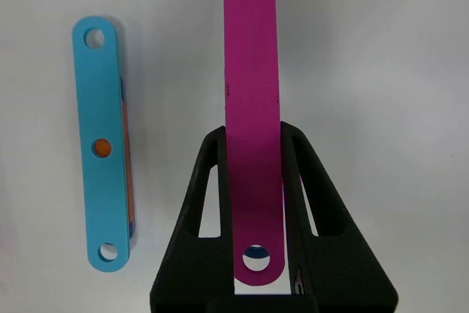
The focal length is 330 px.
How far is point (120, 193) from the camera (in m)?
0.156
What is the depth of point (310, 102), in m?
0.162
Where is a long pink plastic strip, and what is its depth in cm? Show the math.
Position in the image: (252, 107)
Edge pixels: (225, 126), (279, 124)
Size in the image = √((279 - 225)² + (126 - 124)²) = 54 px
True size ≈ 1.9 cm
Distance = focal length × true size / size in the image = 330 × 1.9 / 54 = 11.6 cm
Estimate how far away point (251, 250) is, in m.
0.127
